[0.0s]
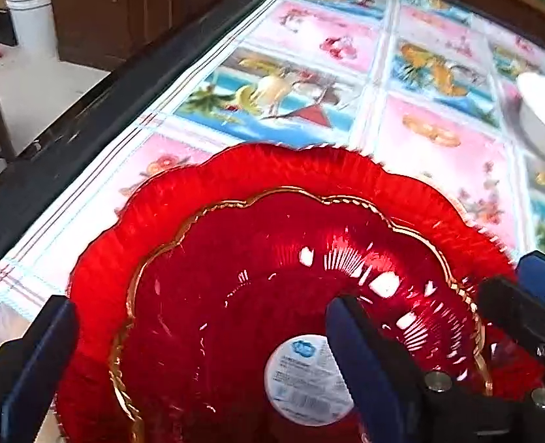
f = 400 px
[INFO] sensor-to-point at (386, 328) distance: 8 in
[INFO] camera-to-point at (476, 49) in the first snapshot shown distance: 19 in
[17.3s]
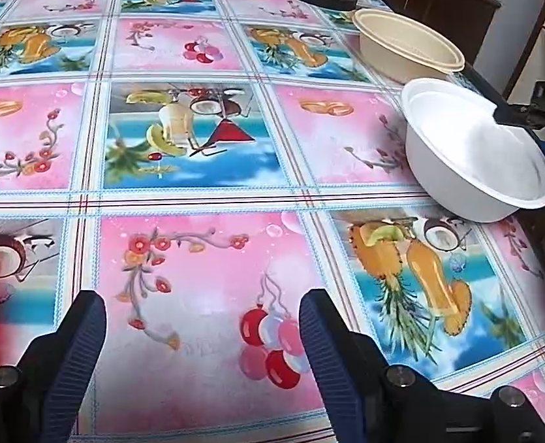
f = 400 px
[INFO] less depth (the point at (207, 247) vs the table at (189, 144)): the point at (207, 247)
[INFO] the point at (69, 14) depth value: 16 in
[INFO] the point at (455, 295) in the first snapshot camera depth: 7 in
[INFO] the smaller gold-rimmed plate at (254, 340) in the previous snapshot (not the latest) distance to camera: 7 in
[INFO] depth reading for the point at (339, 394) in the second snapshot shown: 3 in
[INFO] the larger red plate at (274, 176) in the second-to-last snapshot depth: 8 in
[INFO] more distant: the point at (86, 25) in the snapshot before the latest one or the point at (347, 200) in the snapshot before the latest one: the point at (86, 25) in the snapshot before the latest one
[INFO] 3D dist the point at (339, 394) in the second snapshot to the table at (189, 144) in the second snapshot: 9 in
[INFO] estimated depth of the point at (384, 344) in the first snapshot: 4 in
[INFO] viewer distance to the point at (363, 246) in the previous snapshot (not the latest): 8 in
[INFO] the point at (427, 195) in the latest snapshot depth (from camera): 12 in
